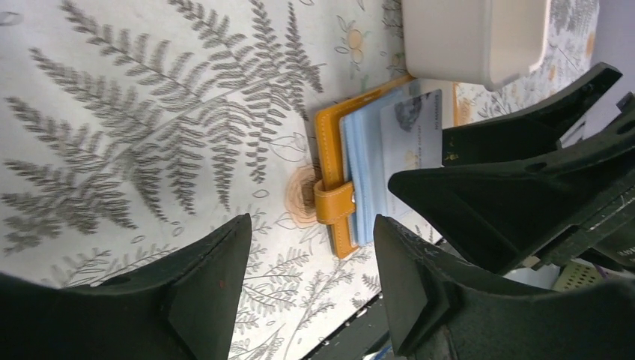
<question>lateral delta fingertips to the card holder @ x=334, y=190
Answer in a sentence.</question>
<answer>Centering the tool tip on the card holder @ x=334, y=190 calls for a sideways translation of 1.1 cm right.</answer>
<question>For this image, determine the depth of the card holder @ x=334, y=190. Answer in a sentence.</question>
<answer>The camera sees the card holder @ x=334, y=190 at a depth of 19.3 cm.</answer>
